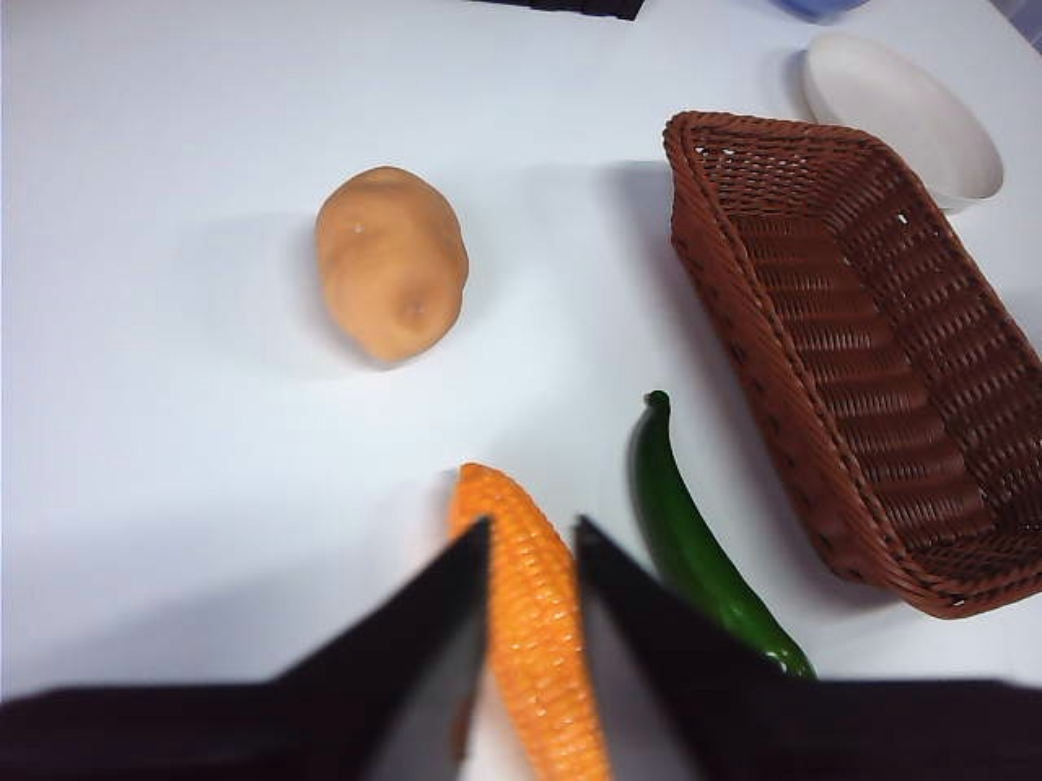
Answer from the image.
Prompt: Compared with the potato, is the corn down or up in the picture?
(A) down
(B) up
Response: A

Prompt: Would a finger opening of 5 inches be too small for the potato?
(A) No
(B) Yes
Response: A

